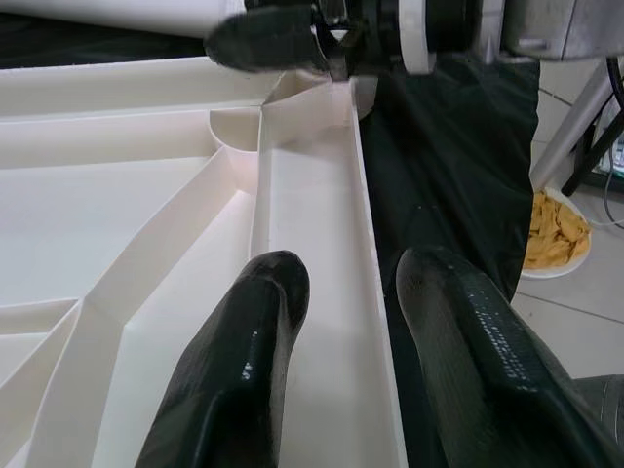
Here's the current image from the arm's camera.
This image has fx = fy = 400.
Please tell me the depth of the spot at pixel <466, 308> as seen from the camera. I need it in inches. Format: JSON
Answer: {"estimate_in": 2.7}
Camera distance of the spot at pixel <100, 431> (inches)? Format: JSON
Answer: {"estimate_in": 5.5}
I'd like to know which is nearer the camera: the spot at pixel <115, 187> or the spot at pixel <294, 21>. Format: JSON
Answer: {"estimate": "spot at pixel <294, 21>"}
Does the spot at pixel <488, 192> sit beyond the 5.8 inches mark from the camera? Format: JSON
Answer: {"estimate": true}
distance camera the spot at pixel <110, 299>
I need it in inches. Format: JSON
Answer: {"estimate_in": 6.4}
